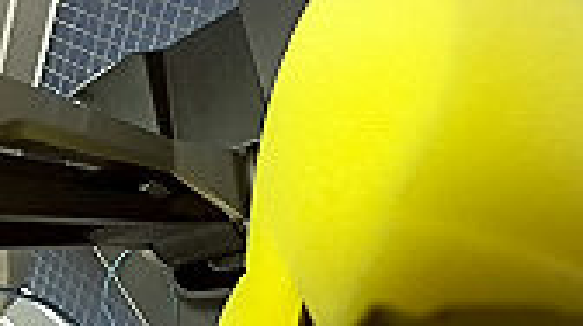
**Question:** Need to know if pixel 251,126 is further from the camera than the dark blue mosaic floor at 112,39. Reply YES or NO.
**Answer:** NO

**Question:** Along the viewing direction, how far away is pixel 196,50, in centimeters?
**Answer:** approximately 51.8 centimeters

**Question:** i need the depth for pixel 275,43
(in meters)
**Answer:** approximately 0.415 meters

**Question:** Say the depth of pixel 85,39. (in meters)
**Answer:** approximately 0.911 meters

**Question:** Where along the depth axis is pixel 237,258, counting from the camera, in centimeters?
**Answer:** approximately 45.2 centimeters

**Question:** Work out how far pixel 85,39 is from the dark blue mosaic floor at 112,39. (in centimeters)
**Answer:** approximately 11.0 centimeters

